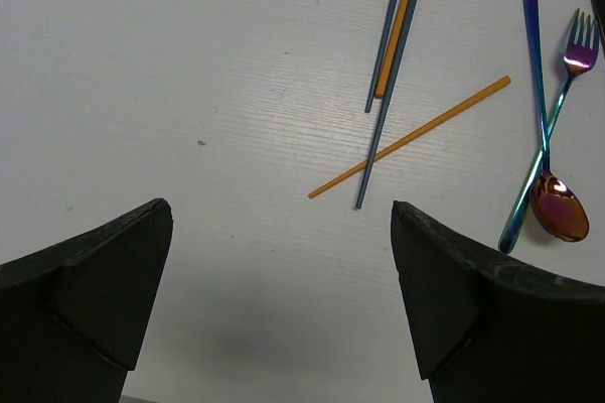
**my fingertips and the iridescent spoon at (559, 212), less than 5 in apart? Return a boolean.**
false

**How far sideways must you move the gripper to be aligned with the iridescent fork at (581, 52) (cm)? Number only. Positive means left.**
-23.0

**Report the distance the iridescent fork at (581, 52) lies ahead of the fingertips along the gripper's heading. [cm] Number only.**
18.3

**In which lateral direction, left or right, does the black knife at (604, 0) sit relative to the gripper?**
right

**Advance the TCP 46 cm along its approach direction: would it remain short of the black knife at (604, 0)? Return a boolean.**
false

